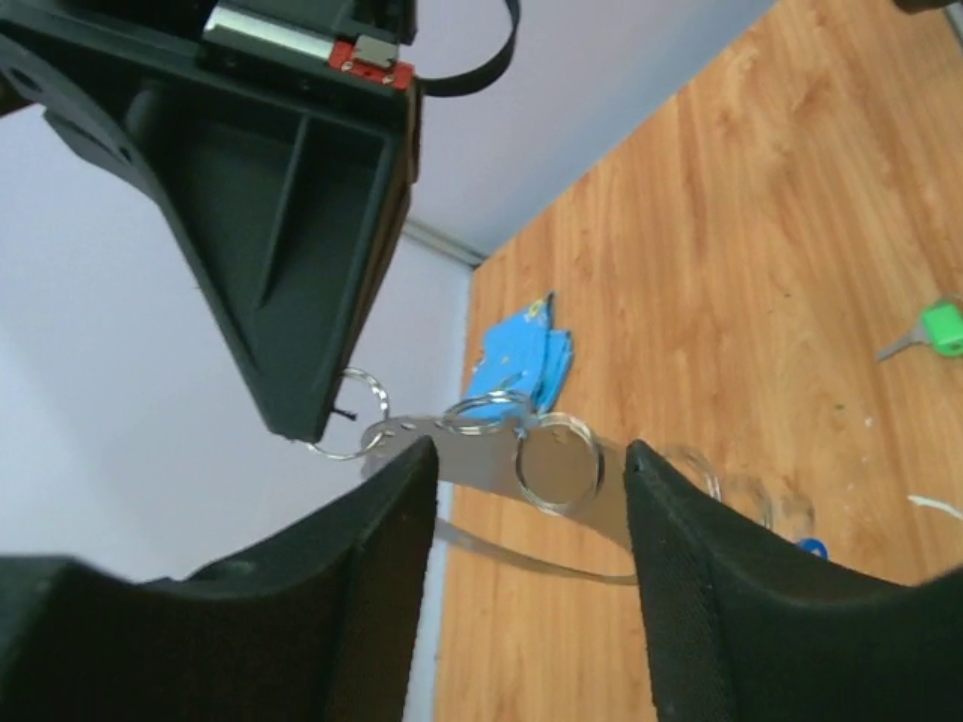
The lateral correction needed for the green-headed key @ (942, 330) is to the right.
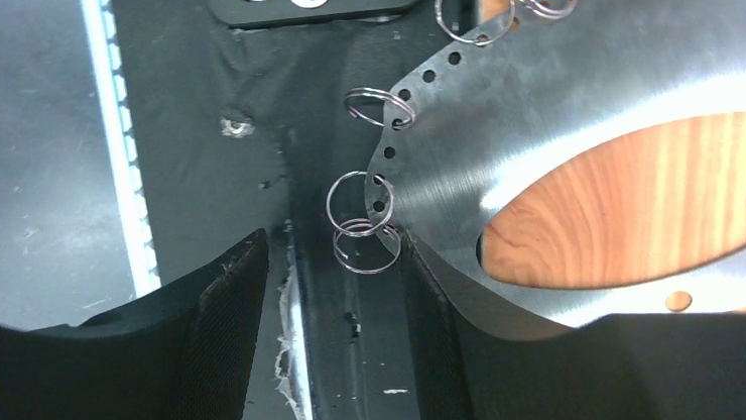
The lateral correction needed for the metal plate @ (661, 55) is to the right.
